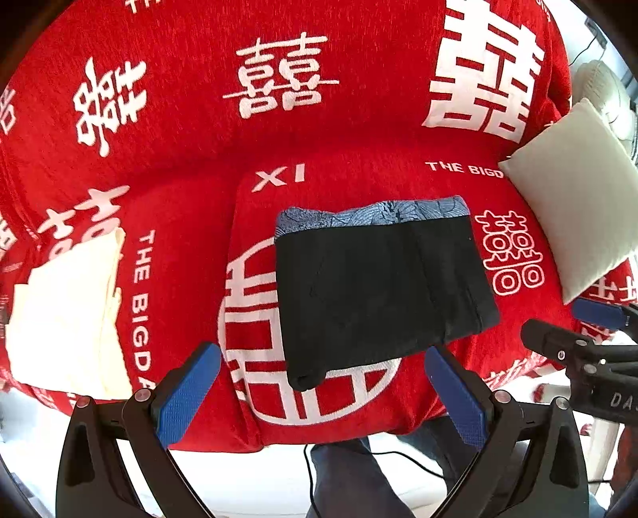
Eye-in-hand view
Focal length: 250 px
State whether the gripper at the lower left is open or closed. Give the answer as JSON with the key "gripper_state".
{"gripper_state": "open"}
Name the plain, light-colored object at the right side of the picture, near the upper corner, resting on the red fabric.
a beige pillow
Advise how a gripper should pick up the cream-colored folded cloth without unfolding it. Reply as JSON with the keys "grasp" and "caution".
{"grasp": "pinch all the stacked layers together at a folded edge", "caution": "lift slowly and support it from below so the layers don't slip apart"}
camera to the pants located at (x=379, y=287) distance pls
0.276 m or so.
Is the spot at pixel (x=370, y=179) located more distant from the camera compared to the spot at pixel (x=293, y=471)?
no
